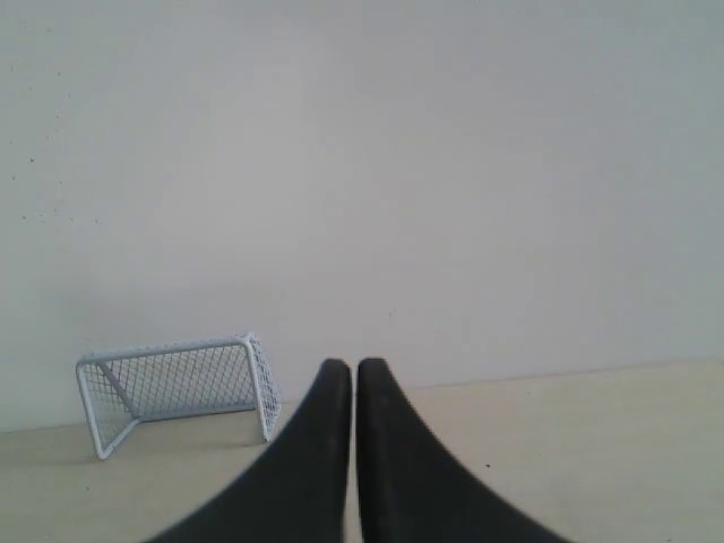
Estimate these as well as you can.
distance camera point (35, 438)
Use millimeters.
727

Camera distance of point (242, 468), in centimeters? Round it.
59

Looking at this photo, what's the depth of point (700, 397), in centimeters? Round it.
61

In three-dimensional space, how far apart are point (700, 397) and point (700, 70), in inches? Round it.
14

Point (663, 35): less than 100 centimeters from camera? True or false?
true

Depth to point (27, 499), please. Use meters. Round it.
0.59

